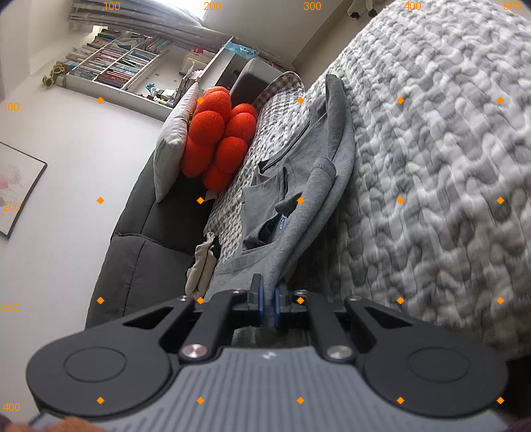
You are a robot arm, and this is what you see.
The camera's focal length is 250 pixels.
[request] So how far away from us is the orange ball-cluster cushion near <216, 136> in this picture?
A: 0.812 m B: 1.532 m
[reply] A: 0.812 m
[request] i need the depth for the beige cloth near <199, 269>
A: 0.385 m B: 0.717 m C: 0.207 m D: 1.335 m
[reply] B: 0.717 m
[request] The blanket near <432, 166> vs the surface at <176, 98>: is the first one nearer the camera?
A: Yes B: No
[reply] A: Yes
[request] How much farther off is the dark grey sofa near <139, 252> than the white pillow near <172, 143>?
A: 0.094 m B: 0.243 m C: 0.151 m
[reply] C: 0.151 m
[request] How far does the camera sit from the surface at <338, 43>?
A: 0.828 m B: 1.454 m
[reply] B: 1.454 m
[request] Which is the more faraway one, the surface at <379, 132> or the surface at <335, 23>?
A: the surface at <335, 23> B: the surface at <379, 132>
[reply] A: the surface at <335, 23>
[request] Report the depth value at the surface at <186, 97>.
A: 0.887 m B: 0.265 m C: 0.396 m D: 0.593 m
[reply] A: 0.887 m
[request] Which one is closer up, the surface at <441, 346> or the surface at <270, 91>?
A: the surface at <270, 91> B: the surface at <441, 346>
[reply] B: the surface at <441, 346>
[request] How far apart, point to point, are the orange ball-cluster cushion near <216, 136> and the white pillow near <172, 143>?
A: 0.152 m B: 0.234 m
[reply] A: 0.152 m
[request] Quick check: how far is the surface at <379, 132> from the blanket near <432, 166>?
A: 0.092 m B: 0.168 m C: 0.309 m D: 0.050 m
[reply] A: 0.092 m
